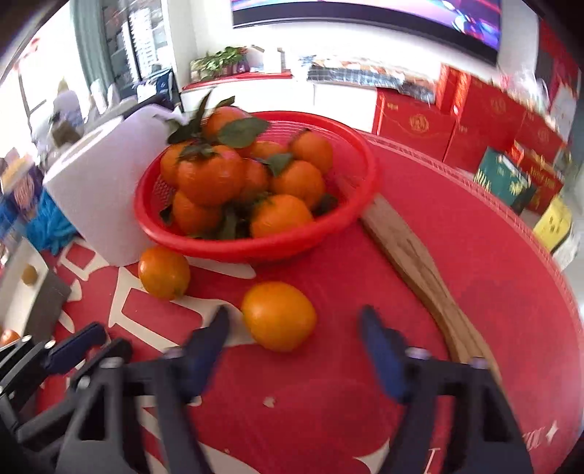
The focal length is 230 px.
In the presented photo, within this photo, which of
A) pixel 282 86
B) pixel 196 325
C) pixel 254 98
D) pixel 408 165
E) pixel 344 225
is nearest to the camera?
pixel 344 225

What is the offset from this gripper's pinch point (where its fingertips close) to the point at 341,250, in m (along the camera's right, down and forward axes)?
(0.030, -0.036, 0.017)

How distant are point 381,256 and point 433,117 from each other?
3.623 feet

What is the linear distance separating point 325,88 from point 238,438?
4.632 ft

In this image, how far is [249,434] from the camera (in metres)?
0.082

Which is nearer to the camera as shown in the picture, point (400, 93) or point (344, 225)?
point (344, 225)

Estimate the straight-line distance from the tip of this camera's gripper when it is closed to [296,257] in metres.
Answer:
0.034

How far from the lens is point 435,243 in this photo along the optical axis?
146mm

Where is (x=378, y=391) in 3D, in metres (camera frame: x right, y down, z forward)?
(0.043, 0.072, 0.093)

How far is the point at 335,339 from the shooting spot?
11.2 cm

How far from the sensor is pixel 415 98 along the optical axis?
0.901 meters

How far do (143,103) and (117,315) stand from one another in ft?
0.774

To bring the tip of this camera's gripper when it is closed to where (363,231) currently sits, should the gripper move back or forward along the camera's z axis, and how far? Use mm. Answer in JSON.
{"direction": "forward", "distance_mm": 26}

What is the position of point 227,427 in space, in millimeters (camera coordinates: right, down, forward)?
(-33, 89, 84)

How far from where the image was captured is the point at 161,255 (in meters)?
0.120

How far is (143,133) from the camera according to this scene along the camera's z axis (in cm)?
12.5

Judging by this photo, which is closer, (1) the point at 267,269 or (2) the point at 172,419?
(2) the point at 172,419

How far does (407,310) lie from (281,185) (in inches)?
4.29

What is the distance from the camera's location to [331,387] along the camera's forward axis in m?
0.096

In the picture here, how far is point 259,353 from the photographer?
108 millimetres

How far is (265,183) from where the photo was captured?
0.140 metres

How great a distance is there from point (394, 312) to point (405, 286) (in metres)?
0.020

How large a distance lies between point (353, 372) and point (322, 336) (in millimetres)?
26

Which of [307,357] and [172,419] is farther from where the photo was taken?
[307,357]

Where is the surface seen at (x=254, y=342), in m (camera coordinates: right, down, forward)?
(-0.021, 0.049, 0.112)

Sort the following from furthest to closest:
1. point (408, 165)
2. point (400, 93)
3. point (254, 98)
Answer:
point (254, 98)
point (400, 93)
point (408, 165)

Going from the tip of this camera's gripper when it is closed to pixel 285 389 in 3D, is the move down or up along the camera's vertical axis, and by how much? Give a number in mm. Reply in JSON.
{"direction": "down", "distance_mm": 33}
